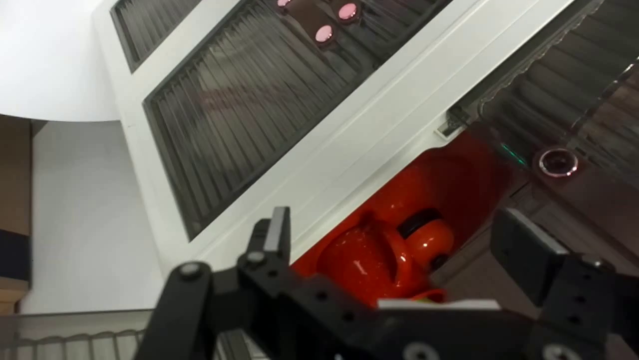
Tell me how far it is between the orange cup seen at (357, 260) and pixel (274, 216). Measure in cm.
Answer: approx. 17.2 centimeters
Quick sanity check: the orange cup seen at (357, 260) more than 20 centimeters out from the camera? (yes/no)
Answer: yes
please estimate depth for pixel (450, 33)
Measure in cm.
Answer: approx. 24.1 centimeters
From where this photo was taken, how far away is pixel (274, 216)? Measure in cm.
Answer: approx. 14.6 centimeters
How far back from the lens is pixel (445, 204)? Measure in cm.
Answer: approx. 35.9 centimeters
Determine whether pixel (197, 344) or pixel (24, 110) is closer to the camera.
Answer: pixel (197, 344)
